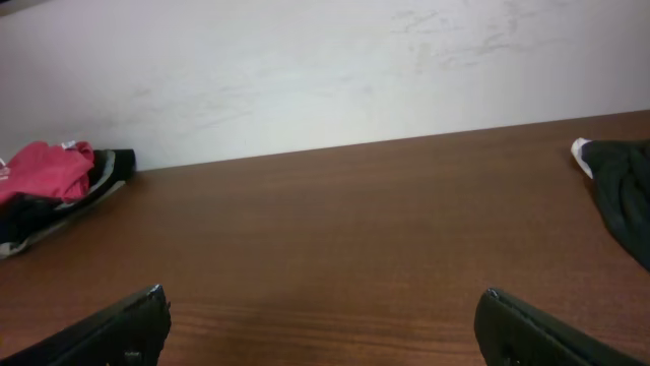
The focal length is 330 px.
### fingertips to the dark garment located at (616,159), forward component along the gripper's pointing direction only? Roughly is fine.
11 in

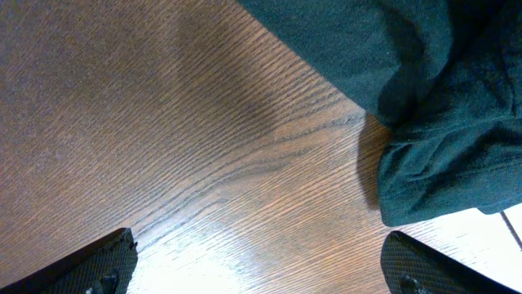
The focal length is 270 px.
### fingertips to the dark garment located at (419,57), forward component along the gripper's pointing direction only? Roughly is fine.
2 in

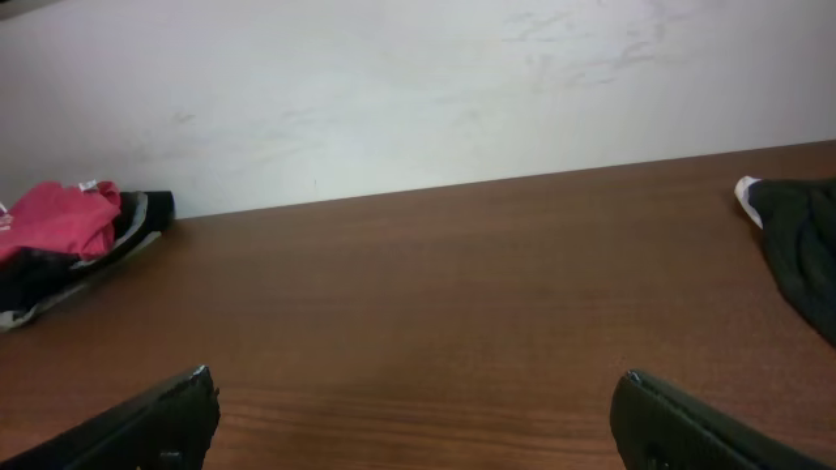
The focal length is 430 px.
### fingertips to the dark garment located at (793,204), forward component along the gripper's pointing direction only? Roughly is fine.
11 in

